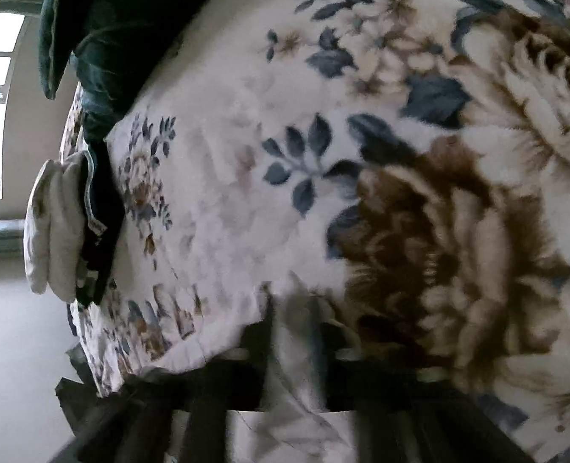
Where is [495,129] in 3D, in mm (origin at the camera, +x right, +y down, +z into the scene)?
(126, -63, 112)

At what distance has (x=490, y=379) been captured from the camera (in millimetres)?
109

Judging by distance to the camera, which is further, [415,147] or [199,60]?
[199,60]

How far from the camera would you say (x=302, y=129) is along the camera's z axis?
192 millimetres

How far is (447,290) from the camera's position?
13.3 cm

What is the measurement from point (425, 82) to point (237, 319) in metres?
0.248

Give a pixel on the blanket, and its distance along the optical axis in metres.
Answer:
(442,203), 0.136 metres

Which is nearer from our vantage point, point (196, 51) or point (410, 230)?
point (410, 230)

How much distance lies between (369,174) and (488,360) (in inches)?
5.73

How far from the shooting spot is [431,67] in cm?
13.3

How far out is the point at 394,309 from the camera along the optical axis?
15.3cm

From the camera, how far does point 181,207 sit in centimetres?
28.4

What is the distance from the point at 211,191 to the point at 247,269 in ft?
0.282

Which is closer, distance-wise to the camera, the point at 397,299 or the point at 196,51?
the point at 397,299

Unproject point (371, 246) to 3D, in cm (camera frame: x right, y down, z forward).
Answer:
(5.5, 0.9, 16.3)

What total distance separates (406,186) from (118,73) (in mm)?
433

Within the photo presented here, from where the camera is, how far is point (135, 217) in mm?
367

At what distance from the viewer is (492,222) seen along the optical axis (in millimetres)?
117
